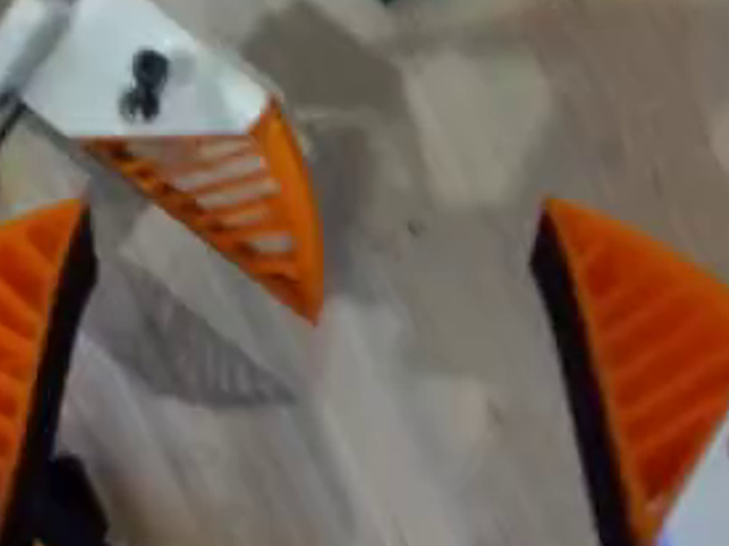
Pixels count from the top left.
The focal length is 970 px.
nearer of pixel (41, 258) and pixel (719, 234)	pixel (41, 258)
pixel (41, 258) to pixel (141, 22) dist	4 inches
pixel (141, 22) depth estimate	9 inches
